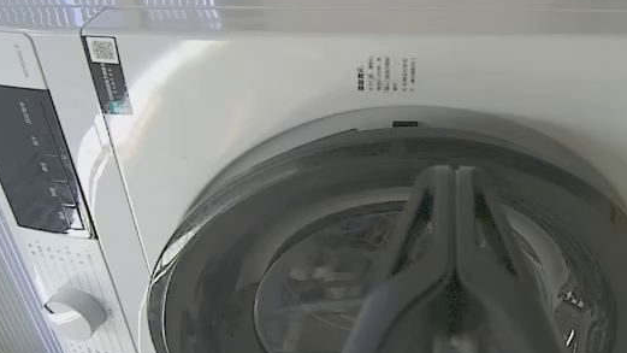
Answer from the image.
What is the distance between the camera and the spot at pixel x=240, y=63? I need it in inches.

The camera sees the spot at pixel x=240, y=63 at a depth of 17.7 in.

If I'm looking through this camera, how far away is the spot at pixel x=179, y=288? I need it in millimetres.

The spot at pixel x=179, y=288 has a depth from the camera of 534 mm.

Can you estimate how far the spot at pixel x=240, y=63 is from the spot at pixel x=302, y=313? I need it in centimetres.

Straight-line distance, the spot at pixel x=302, y=313 to the spot at pixel x=240, y=63: 28.7 cm.

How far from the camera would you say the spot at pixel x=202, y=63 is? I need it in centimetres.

In camera coordinates, the spot at pixel x=202, y=63 has a depth of 45.4 cm.

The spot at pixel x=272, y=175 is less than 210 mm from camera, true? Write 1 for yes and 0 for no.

0

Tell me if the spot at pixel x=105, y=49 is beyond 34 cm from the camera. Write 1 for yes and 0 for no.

1

